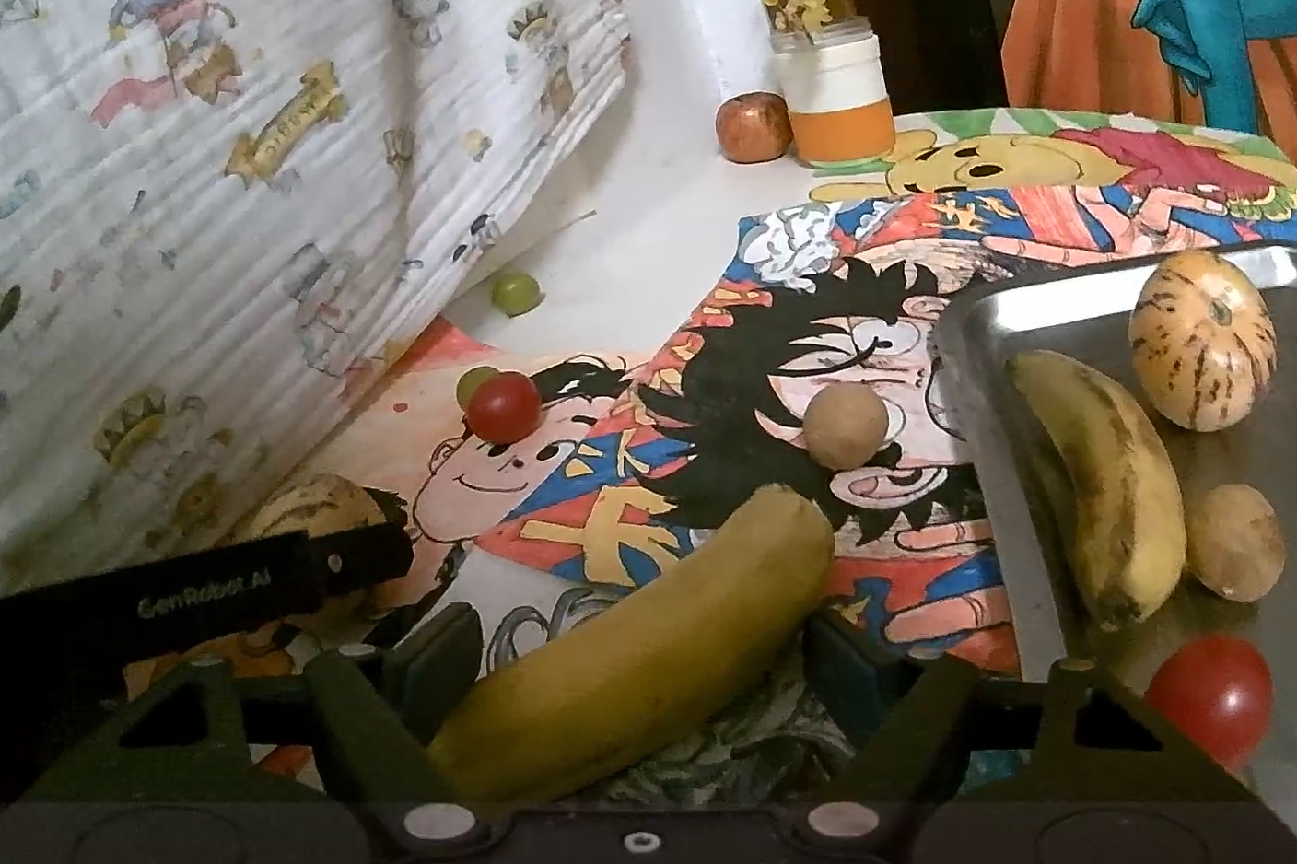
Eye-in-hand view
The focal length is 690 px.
Suppose one were moved onto the camera's line of sight to the other, both keeping their distances. Which of the yellow banana @ (1128, 552) or the tomato @ (504, 410) would do the blocking?
the yellow banana
Panning which way, left or right, would be a mistake if you want the brown round fruit @ (847, 426) centred in the shot?
left
If the robot must leave behind whichever item appears nearer the top of the photo, which of the tomato @ (504, 410) or the yellow banana @ (1128, 552) does it take?
the yellow banana
If the picture were reflected across its vertical centre line, is the brown round fruit @ (847, 426) then to the left or right of the yellow banana @ (1128, 552)?
right
If the image's left-right axis were reversed, which side of the yellow banana @ (1128, 552) would the tomato @ (504, 410) be on: right or left?
right
To touch the yellow banana @ (1128, 552), would the camera have to travel farther than the brown round fruit @ (847, 426) is from it?
no
